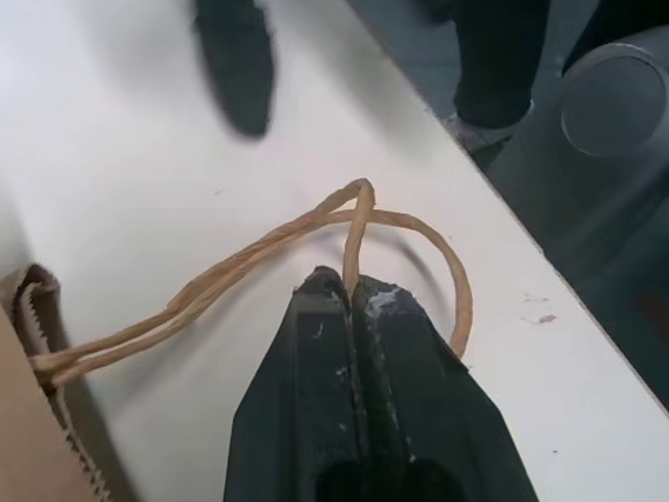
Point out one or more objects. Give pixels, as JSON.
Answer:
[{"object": "handle cord", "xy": [272, 251]}]

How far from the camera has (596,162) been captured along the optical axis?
0.30m

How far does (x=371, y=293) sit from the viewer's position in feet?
0.27

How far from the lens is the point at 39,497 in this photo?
0.09 m

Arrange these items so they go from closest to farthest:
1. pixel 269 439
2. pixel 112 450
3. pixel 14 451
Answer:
pixel 269 439 < pixel 14 451 < pixel 112 450

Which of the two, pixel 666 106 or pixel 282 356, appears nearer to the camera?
pixel 282 356

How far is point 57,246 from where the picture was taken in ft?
0.60

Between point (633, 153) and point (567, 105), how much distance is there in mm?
44

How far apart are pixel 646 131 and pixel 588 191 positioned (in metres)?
0.04

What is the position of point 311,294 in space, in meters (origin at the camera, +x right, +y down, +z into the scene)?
(-0.004, 0.007, 0.084)

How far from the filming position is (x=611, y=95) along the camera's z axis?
288 millimetres

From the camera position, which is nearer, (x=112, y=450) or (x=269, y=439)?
(x=269, y=439)

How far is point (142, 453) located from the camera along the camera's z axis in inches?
5.58

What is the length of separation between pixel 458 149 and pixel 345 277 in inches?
3.27

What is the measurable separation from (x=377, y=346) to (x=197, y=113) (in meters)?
0.16

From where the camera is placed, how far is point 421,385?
0.07 m

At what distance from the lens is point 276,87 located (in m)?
0.20

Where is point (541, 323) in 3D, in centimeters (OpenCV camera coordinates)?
(5.5, 1.9, 14.8)
